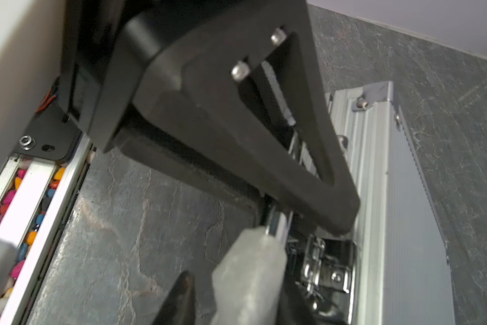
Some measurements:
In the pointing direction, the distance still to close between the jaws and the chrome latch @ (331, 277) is 0.006 metres.
